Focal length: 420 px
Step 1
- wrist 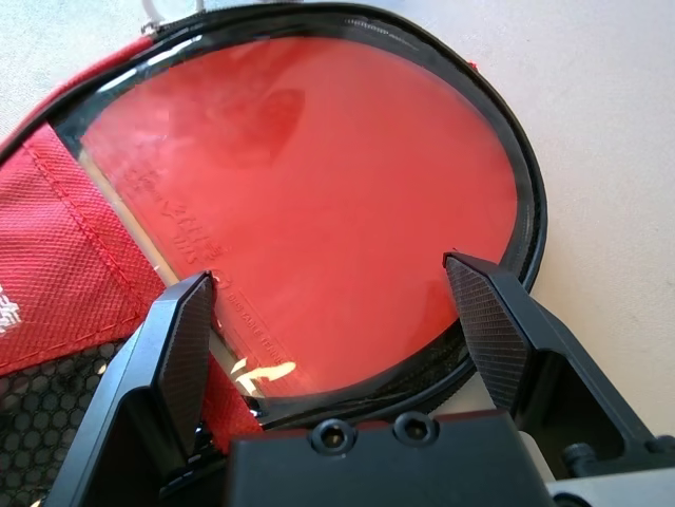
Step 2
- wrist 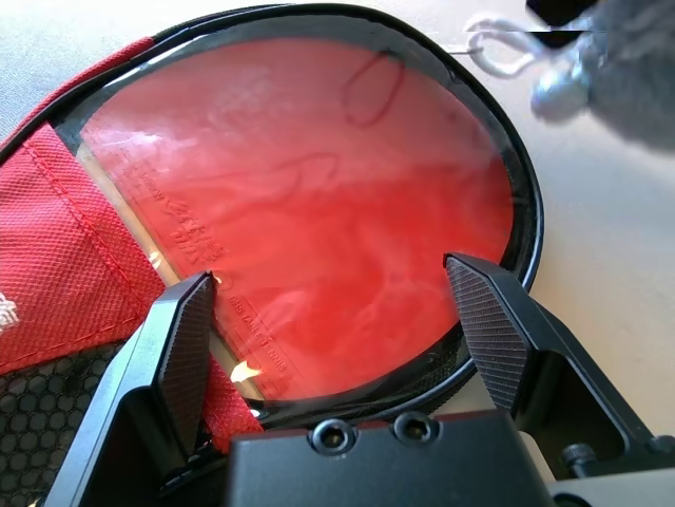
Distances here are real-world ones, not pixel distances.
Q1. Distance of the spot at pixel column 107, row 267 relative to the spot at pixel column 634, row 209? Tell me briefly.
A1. About 19.1 centimeters, straight-line.

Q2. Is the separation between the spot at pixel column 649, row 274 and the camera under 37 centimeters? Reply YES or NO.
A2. YES

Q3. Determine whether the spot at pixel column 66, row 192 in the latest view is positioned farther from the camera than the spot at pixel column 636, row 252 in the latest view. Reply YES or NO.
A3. NO

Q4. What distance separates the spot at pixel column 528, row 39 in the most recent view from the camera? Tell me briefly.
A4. Roughly 20.3 centimeters.

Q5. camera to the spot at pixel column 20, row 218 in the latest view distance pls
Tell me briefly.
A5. About 11.7 centimeters.

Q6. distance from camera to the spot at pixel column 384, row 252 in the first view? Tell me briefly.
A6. I'd say 13.2 centimeters.

